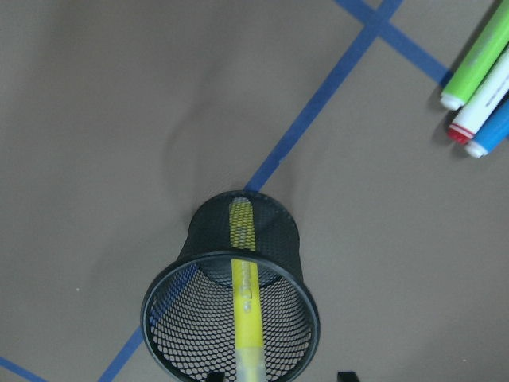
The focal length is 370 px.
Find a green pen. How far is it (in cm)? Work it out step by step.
Location: (491, 40)
Edge pixels: (470, 49), (492, 64)
Span in the image = √((492 - 470)² + (64 - 49)²) = 27 px
Actual span ≈ 1.6 cm
Depth = focal length · actual span / span in the image = 370 · 1.6 / 27 = 21.9 cm
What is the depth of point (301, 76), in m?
0.235
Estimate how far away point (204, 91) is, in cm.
24.0
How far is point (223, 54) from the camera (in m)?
0.232
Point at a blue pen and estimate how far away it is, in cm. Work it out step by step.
Location: (494, 131)
Edge pixels: (485, 123), (502, 140)
Span in the image = √((502 - 485)² + (140 - 123)²) = 24 px
Actual span ≈ 1.5 cm
Depth = focal length · actual span / span in the image = 370 · 1.5 / 24 = 23.1 cm
